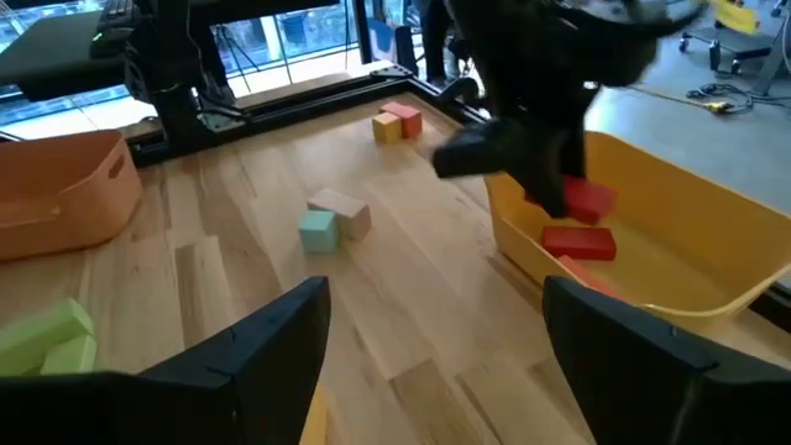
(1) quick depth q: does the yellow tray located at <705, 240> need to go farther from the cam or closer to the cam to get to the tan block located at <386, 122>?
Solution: farther
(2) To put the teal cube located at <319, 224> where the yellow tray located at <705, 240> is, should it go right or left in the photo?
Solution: right
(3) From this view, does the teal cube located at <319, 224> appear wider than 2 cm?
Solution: yes
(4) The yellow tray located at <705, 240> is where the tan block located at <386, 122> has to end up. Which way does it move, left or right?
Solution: right
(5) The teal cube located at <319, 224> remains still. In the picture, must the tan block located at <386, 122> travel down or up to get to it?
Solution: down
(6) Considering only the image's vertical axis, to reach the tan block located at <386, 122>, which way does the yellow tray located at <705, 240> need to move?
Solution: up
